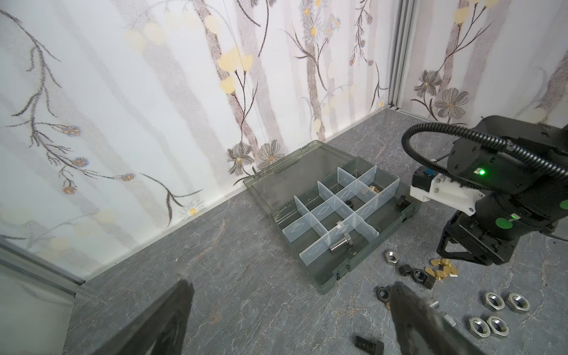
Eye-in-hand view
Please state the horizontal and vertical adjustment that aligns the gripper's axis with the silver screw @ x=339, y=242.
You'd move 108mm right and 222mm down.

